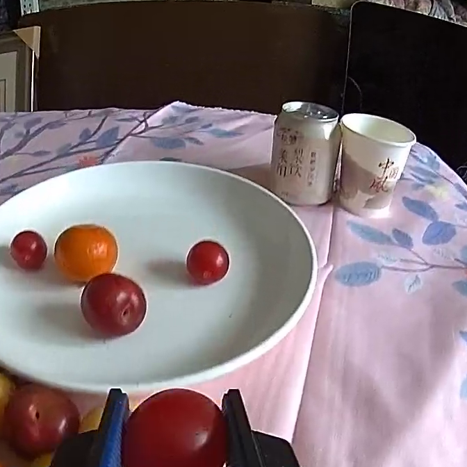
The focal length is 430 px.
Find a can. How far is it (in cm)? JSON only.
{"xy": [306, 129], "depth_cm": 34.6}
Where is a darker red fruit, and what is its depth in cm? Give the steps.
Position in the image: (206, 264)
Opposite edges: (207, 240), (207, 283)
Apparent size = 283 − 240 = 43 px
Physical size ≈ 2.9 cm
Distance = focal length × physical size / apparent size = 430 × 2.9 / 43 = 29.0 cm
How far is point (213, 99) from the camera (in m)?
1.079
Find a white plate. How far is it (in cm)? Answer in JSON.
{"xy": [198, 333], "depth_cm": 26.8}
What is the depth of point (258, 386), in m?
0.244
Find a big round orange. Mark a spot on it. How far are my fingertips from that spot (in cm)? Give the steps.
Where the fingertips would meet: pixel (179, 412), depth ≈ 12.9 cm
Big round orange: pixel (86, 251), depth ≈ 28.1 cm
Ahead = object depth − fingertip depth = 28.1 − 12.9 = 15.2 cm
Right of the fingertips ≈ -6.1 cm
Down from the fingertips ≈ -6.5 cm
Total distance = √(ahead² + right² + down²) = √(15.2² + (-6.1)² + (-6.5)²) = 17.6 cm
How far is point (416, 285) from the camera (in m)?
0.295
